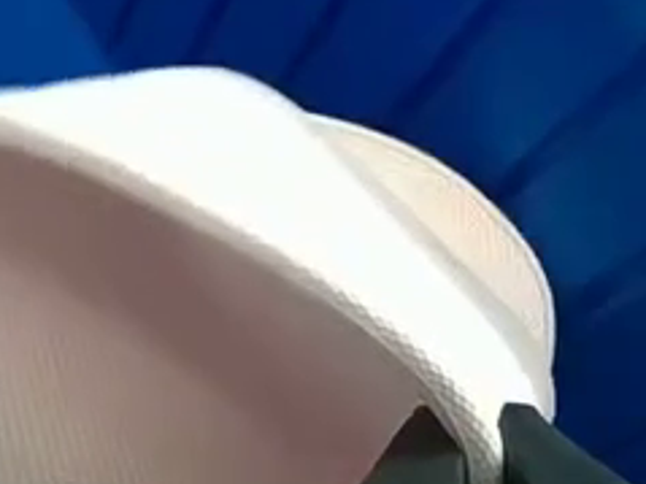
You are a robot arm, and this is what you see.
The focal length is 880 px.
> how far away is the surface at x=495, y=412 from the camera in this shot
About 9.7 centimetres
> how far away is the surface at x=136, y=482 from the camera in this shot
About 14.1 centimetres
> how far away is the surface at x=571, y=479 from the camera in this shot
About 8.1 centimetres
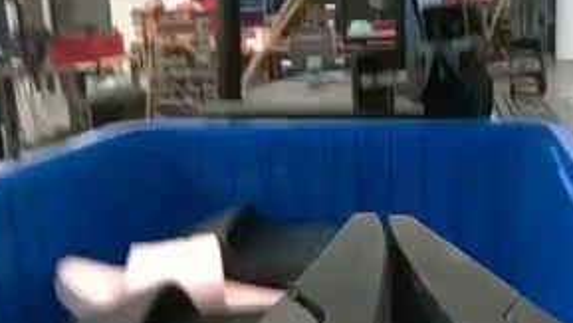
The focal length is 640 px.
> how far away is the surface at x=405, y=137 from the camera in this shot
About 59.3 centimetres
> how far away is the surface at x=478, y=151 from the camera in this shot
About 56.6 centimetres
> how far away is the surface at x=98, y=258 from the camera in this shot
About 56.0 centimetres
